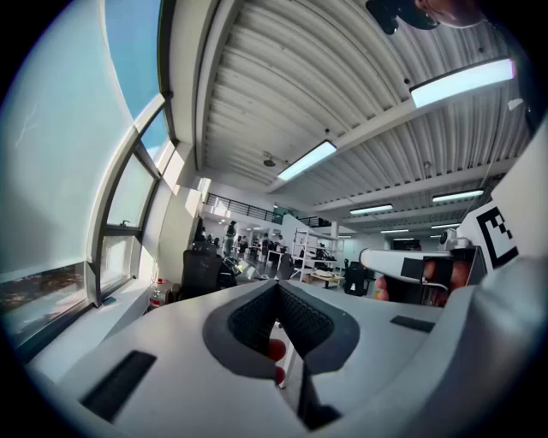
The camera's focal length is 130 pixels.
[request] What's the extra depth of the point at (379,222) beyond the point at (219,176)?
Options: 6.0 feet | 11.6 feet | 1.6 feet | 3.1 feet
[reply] 3.1 feet
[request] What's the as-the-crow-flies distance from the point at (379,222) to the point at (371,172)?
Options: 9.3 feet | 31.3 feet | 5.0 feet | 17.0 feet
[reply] 9.3 feet
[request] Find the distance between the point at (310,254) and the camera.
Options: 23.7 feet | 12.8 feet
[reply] 12.8 feet
